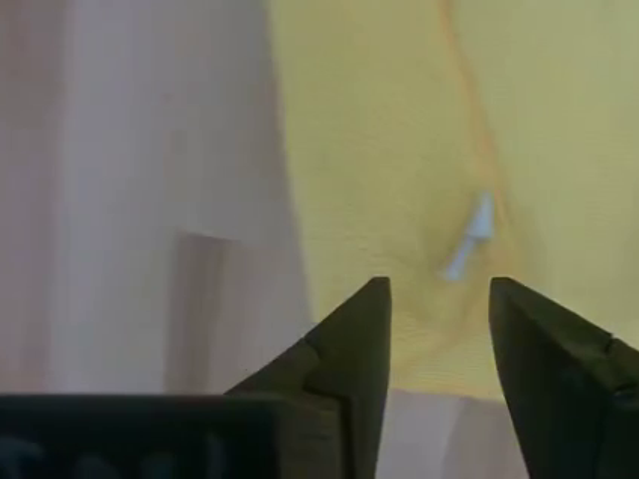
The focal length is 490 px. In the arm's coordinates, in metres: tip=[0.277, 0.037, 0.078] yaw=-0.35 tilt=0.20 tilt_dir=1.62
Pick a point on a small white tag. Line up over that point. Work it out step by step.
Small white tag: at (469, 247)
Where the gripper would land: (437, 218)
Error right in the picture ≈ 0.013 m
Error up in the picture ≈ -0.012 m
Picture right, in the arm's axes = (cos(yaw), sin(yaw)) = (cos(-0.35), sin(-0.35)) = (0.939, -0.343)
Picture up, in the arm's axes = (-sin(yaw), cos(yaw)) = (0.343, 0.939)
Move = error right × picture right + error up × picture up = 0.013 × (0.939, -0.343) + (-0.012) × (0.343, 0.939) = (0.008, -0.016) m
New position = tip + move = (0.277, 0.037) + (0.008, -0.016) = (0.285, 0.021) m
Length of the move = √(0.008² + (-0.016)²) = 0.018 m
Lined up already (within 0.02 m)? 0.018 < 0.02, so yes
